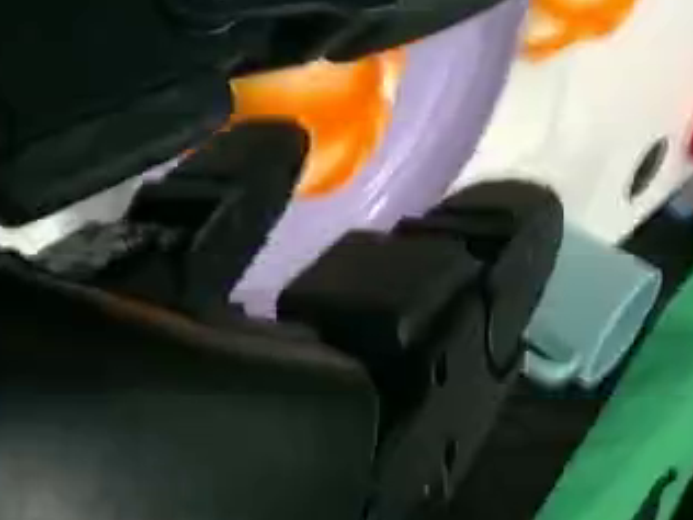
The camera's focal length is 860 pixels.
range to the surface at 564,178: 23 in
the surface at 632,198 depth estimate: 28 in
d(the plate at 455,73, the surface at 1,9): 12 in
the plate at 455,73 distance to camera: 14 in
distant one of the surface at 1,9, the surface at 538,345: the surface at 538,345
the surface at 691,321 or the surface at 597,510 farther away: the surface at 691,321
